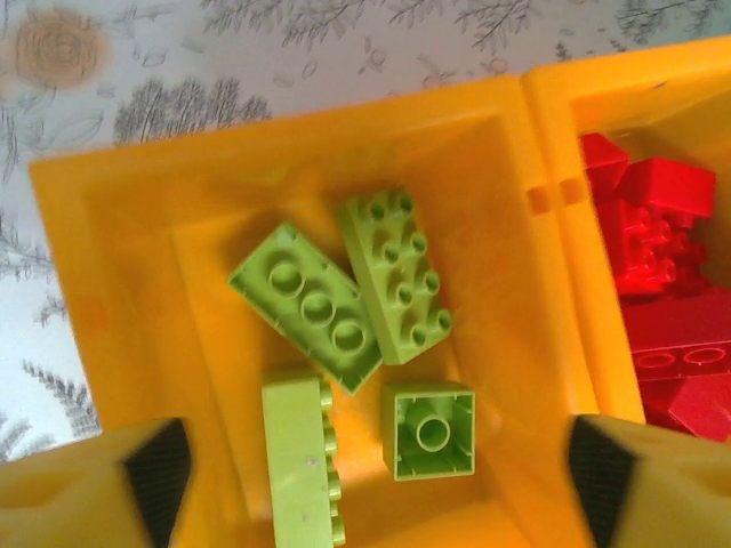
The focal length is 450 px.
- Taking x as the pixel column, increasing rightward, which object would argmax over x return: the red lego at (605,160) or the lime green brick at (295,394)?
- the red lego
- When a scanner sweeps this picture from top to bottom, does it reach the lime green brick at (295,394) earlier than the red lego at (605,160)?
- no
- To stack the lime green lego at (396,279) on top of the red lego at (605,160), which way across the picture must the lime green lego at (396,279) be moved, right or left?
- right
